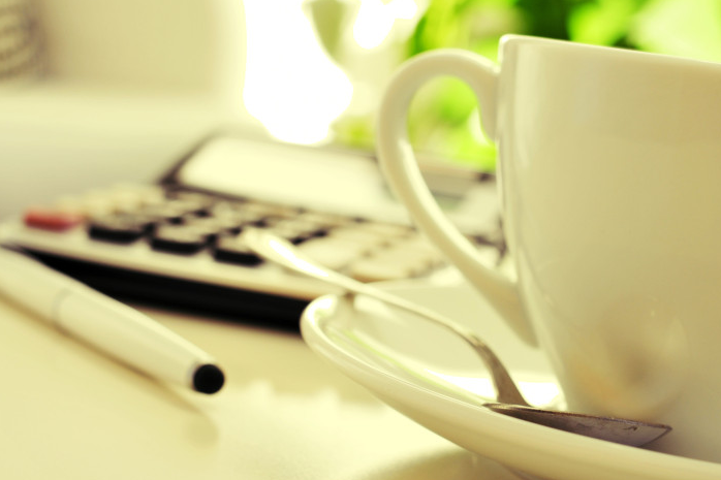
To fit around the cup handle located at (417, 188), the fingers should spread 0.02 m.
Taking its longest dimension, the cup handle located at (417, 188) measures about 0.06 m.
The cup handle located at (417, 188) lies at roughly 0.29 m from the camera.
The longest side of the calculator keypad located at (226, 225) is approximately 0.10 m.
